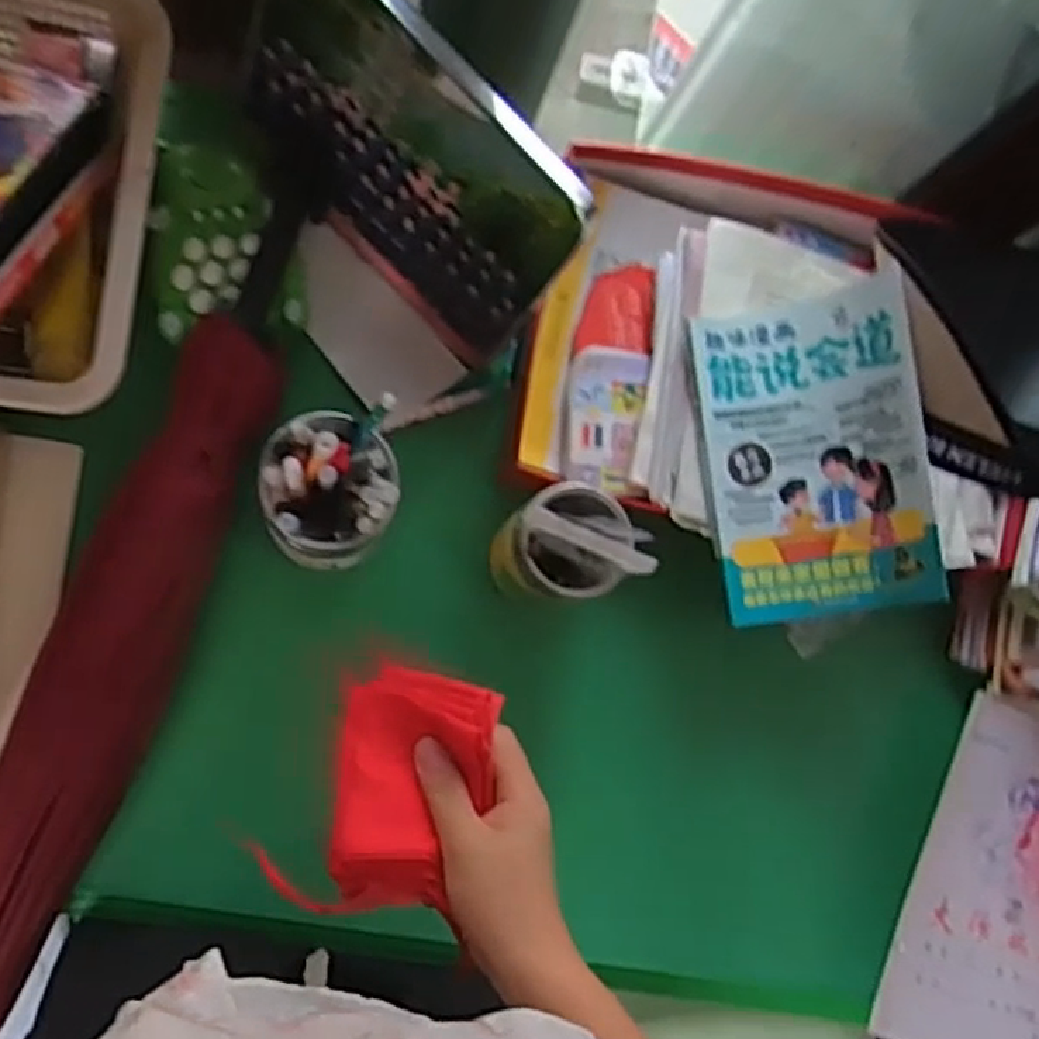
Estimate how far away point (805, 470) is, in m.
0.56
